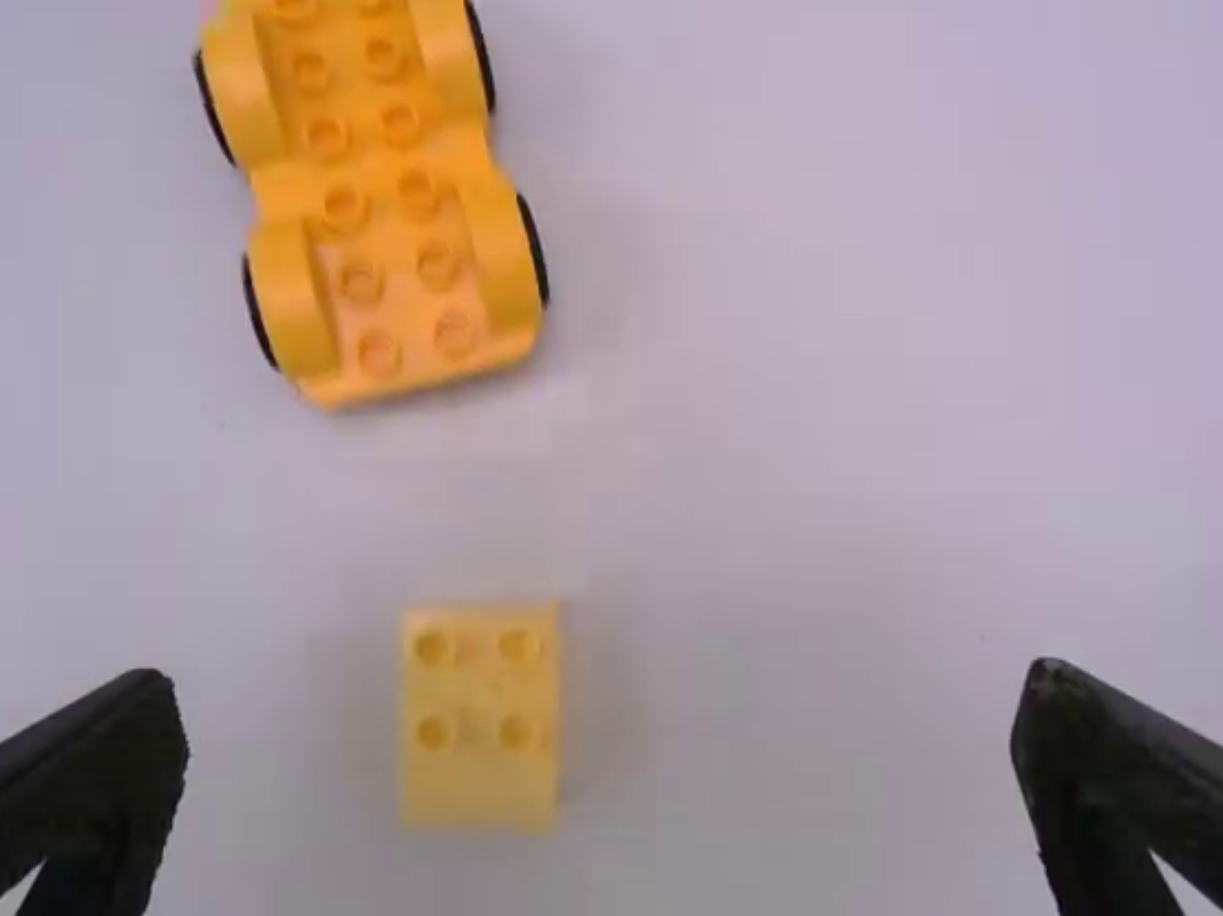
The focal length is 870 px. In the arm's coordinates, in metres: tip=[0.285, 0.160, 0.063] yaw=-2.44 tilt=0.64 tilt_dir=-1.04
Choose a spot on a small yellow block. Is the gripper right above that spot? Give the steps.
Small yellow block: at (480, 720)
Where the gripper would land: (551, 644)
Gap right in the picture ≈ -0.014 m
Gap up in the picture ≈ -0.014 m
Picture right, in the arm's axes = (cos(yaw), sin(yaw)) = (cos(-2.44), sin(-2.44)) = (-0.764, -0.645)
Picture up, in the arm's axes = (-sin(yaw), cos(yaw)) = (0.645, -0.764)
Move = gap right × picture right + gap up × picture up = -0.014 × (-0.764, -0.645) + (-0.014) × (0.645, -0.764) = (0.002, 0.020) m
New position = tip + move = (0.285, 0.160) + (0.002, 0.020) = (0.287, 0.180) m
Length of the move = √(0.002² + 0.020²) = 0.02010 m
Lined up (within 0.02 m)? 0.02010 ≥ 0.02, so no
